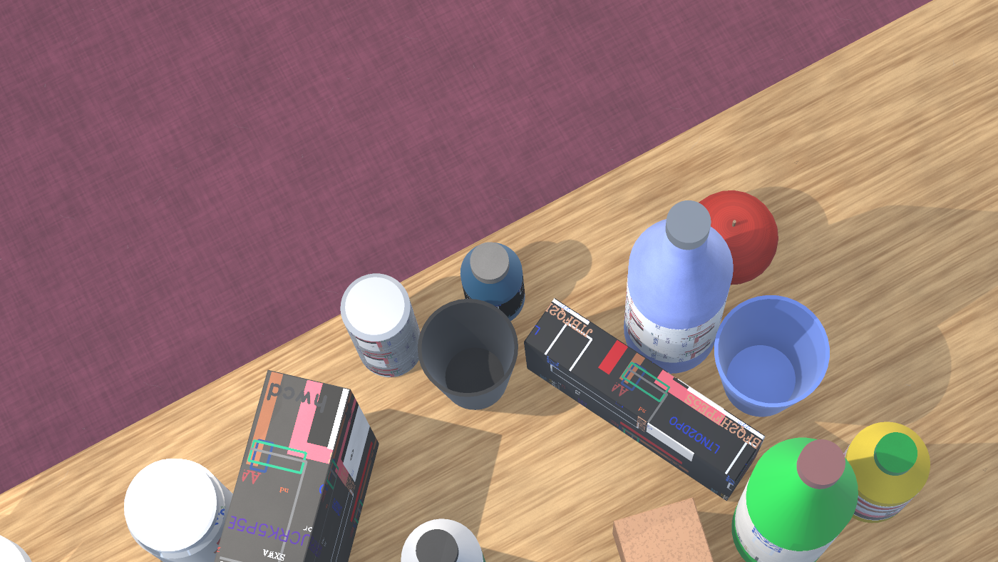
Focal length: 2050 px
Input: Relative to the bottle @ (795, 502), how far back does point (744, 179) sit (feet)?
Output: 1.0
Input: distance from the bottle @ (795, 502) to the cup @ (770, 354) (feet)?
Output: 0.9
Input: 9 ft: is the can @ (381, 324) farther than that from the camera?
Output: no
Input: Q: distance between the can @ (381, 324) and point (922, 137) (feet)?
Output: 1.6
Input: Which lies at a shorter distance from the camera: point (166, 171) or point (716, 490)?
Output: point (716, 490)
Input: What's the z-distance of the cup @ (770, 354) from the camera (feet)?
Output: 5.4
